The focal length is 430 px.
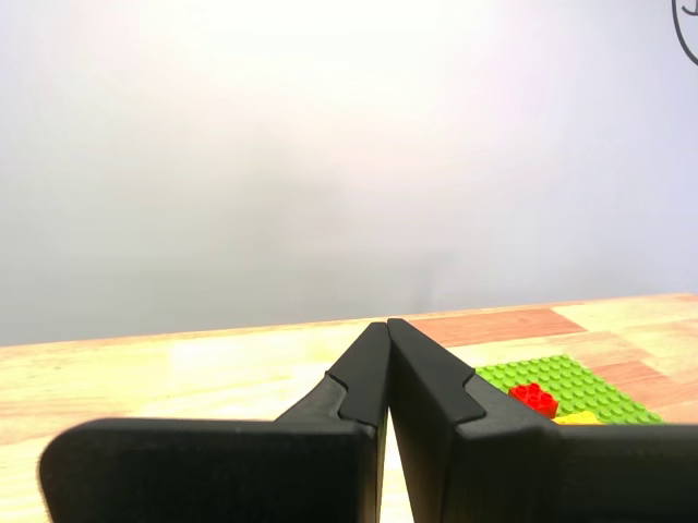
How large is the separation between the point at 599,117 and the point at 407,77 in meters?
0.626

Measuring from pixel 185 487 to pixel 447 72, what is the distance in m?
1.149

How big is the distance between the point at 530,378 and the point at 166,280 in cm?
79.4

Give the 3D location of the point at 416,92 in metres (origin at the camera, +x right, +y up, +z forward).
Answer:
(0.170, 0.408, 1.035)

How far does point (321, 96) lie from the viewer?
0.964 meters

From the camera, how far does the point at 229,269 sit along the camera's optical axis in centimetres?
101.1

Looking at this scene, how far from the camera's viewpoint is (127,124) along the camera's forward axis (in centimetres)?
85.3

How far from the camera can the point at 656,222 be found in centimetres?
143.9

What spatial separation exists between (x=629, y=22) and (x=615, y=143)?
1.062ft

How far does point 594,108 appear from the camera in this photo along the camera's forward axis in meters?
1.218

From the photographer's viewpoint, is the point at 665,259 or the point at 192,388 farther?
the point at 665,259

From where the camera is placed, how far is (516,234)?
1.267 meters

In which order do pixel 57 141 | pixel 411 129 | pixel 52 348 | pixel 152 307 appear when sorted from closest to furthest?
1. pixel 52 348
2. pixel 57 141
3. pixel 152 307
4. pixel 411 129

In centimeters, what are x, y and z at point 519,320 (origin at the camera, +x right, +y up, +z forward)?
(24.9, -8.6, 61.2)

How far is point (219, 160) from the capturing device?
0.932 meters

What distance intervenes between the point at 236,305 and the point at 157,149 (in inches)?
15.49

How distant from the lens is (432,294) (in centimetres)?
123.8

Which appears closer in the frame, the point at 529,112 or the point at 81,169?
the point at 81,169

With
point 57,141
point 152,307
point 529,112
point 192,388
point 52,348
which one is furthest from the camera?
point 529,112

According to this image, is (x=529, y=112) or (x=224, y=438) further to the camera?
(x=529, y=112)

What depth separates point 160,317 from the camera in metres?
0.988

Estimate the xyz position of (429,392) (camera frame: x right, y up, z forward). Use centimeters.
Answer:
(1.3, -2.1, 6.9)

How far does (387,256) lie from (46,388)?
34.13 inches
